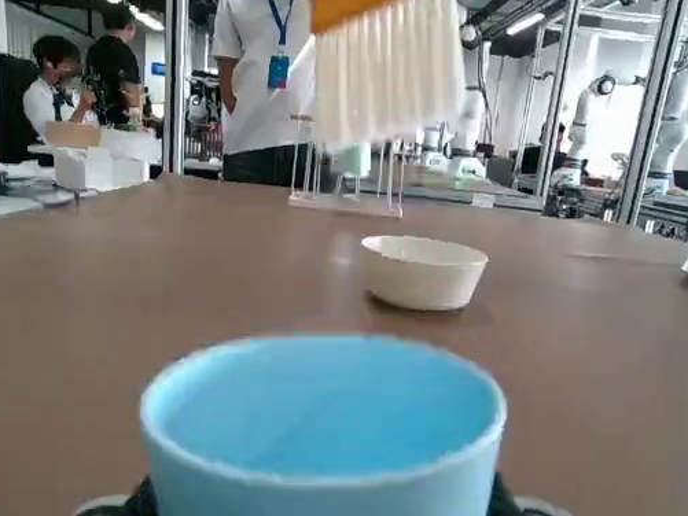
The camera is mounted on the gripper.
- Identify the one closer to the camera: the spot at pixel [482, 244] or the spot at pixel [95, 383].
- the spot at pixel [95, 383]
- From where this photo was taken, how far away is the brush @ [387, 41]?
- around 34.9 cm
